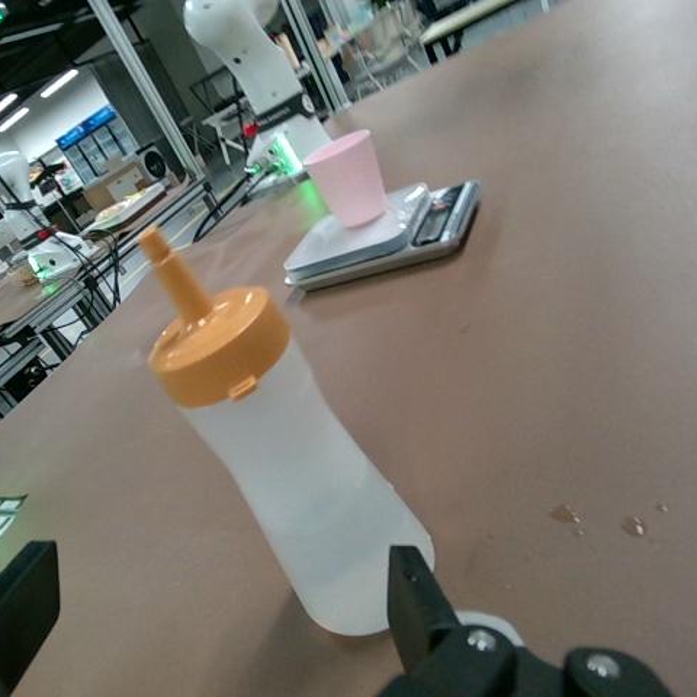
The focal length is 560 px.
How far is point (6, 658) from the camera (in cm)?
12.0
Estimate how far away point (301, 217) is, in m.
0.917
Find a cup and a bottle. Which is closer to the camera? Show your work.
Cup: pixel (343, 167), depth: about 57.2 cm
Bottle: pixel (227, 362), depth: about 18.2 cm
Depths: 18.2 < 57.2
Closer: bottle
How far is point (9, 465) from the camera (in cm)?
64.0
